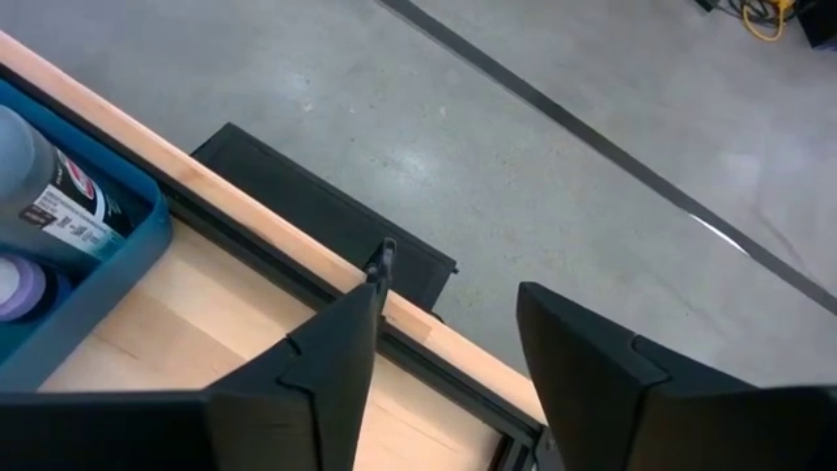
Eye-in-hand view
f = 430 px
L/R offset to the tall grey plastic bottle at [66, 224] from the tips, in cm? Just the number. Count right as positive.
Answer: -17.7
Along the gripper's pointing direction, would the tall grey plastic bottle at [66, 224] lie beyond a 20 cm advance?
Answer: no
